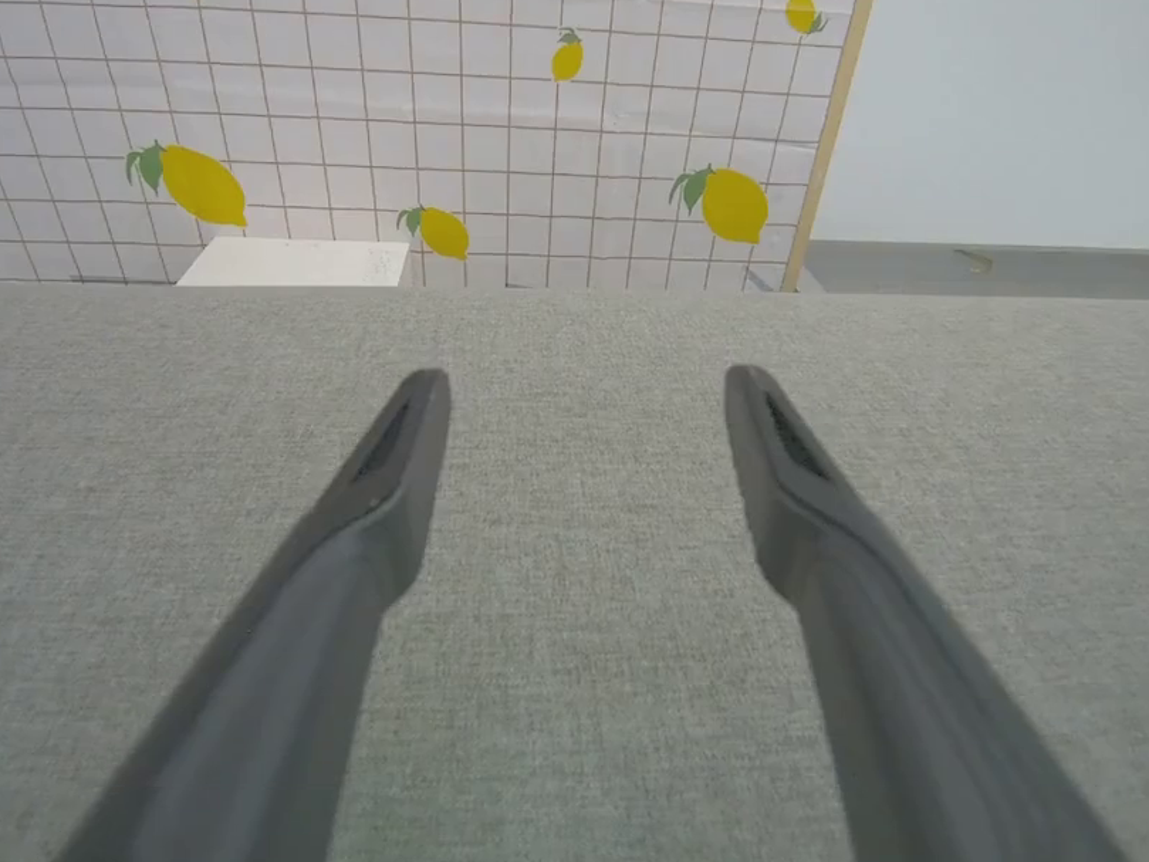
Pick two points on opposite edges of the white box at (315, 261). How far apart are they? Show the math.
True size ≈ 22.8 cm
Opposite edges: (195, 261), (405, 262)
Size in the image = √((405 - 195)² + (262 - 261)²) = 210 px
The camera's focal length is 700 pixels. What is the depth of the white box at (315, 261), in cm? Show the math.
Depth = focal length · true size / size in the image = 700 · 22.8 / 210 = 76.0 cm
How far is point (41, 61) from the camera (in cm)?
68.3
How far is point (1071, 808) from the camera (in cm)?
6.2
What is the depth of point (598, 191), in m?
0.80
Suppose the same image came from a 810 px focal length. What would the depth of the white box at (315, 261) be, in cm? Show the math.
Depth = focal length · true size / size in the image = 810 · 22.8 / 210 = 87.9 cm
